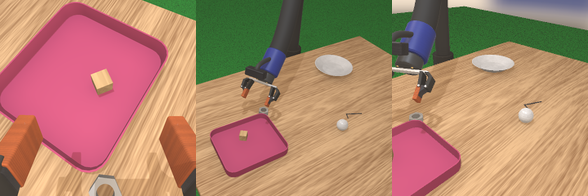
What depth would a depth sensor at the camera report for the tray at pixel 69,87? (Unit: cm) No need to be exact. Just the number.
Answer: 21
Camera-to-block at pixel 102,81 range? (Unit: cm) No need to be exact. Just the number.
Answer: 18
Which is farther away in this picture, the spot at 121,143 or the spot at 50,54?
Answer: spot at 50,54
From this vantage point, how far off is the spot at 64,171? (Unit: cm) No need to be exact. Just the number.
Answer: 18
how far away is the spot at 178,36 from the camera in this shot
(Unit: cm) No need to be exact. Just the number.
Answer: 23
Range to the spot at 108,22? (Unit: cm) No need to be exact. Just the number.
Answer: 23
